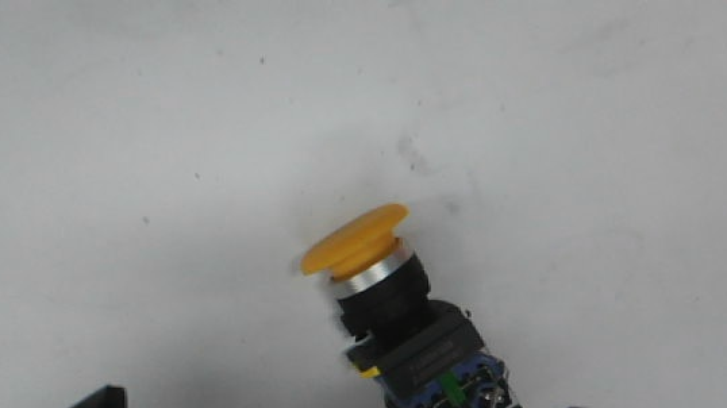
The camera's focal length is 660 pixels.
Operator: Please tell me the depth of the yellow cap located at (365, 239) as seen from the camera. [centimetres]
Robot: 19.9 cm
